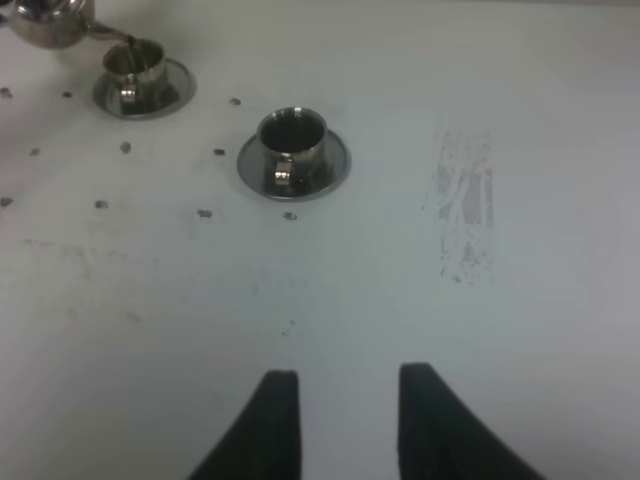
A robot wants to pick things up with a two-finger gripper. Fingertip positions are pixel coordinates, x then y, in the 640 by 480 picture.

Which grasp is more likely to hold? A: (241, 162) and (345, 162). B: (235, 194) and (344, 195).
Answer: A

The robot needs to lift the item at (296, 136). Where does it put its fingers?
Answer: [[240, 163], [343, 154]]

